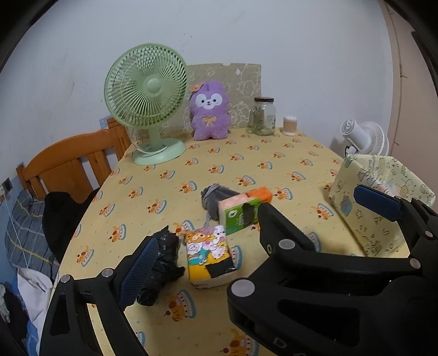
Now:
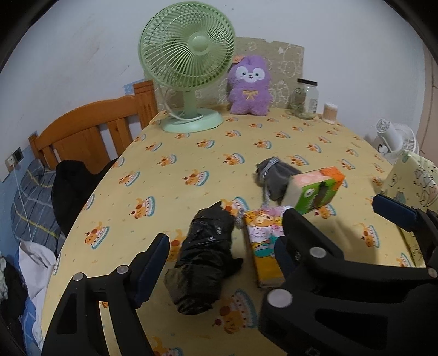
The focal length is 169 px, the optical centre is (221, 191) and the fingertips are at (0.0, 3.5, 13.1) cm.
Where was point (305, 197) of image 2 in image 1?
[231, 217]
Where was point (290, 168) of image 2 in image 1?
[228, 192]
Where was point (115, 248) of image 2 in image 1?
[99, 264]
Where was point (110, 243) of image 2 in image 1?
[95, 261]
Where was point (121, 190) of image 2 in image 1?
[101, 220]
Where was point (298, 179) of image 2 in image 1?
[223, 204]
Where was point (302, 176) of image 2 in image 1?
[228, 200]
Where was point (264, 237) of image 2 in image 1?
[196, 250]
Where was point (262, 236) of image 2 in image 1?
[194, 250]
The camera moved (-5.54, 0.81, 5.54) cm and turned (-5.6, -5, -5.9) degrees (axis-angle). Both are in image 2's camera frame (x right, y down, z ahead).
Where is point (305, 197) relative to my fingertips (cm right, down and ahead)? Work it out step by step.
Same point in image 1: (231, 217)
Lens distortion: too large to triangulate
Depth by eye: about 15.3 cm
Right of the camera: about 8.4 cm
Down from the camera: about 0.6 cm
From the fingertips = (right, down, depth) - fingertips = (8.4, 0.6, 15.3) - (0.0, 3.5, 13.1) = (8.4, -2.9, 2.2) cm
Would closing now pinch that exact spot? no
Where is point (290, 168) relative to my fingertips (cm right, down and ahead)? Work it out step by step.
Same point in image 1: (228, 192)
Lens distortion: too large to triangulate
Depth by eye: about 20.9 cm
Right of the camera: about 9.2 cm
Down from the camera: about -3.1 cm
From the fingertips = (right, down, depth) - fingertips = (9.2, -3.1, 20.9) - (0.0, 3.5, 13.1) = (9.2, -6.6, 7.8) cm
Would closing now pinch that exact spot? no
